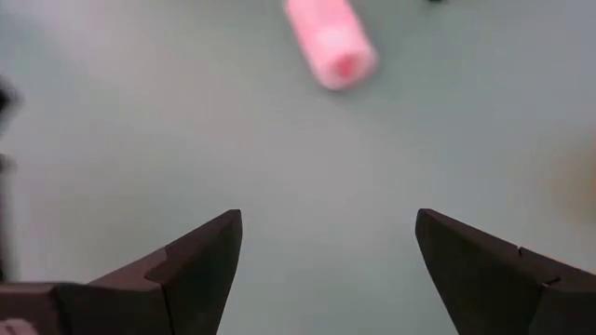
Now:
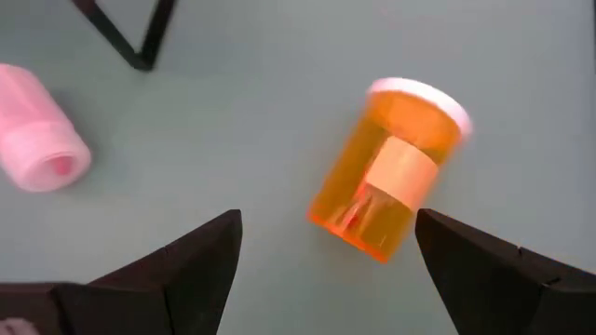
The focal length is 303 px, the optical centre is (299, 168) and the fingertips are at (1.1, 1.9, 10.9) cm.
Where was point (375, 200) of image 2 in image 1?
out of view
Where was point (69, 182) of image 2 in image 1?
[353, 84]
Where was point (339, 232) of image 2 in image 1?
out of view
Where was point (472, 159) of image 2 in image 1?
out of view
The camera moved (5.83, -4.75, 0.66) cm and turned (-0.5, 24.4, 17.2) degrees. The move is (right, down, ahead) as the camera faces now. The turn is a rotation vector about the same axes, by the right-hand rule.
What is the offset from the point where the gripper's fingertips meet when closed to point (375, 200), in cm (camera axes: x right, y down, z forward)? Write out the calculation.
In image 1: out of view, so can't triangulate
Estimated depth ≈ 11.3 cm
Right of the camera = (x - centre x) * depth / focal length = (375 - 299) * 11.3 / 303 = 2.8 cm
Down from the camera = (y - centre y) * depth / focal length = (200 - 168) * 11.3 / 303 = 1.2 cm
Offset = (right, down, depth) - fingertips = (2.8, 1.2, 11.3) - (1.1, 1.9, 10.9) = (1.7, -0.7, 0.4) cm
Would closing now pinch that exact spot? maybe
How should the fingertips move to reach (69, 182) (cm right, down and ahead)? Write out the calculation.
In image 1: (353, 84)
Lens distortion: small
Without the rotation = (353, 84) rotated by (0.5, -24.4, -17.2) degrees = (194, 86)
Disparity in x = 194 - 69 = 125 px
Pixels from centre = 194 - 299 = -105 px
Depth = (focal length * move right - pixels from centre * move ahead) / disparity = (303 * 5.83 - (-105) * 0.66) / 125 = (1766.49 - (-69.3)) / 125 = 1835.79 / 125 = 14.7 cm
Right of the camera = (x - centre x) * depth / focal length = (69 - 299) * 14.7 / 303 = -11.2 cm
Down from the camera = (y - centre y) * depth / focal length = (182 - 168) * 14.7 / 303 = 0.7 cm
Offset = (right, down, depth) - fingertips = (-11.2, 0.7, 14.7) - (1.1, 1.9, 10.9) = (-12.3, -1.2, 3.8) cm
Would closing now pinch that exact spot? no
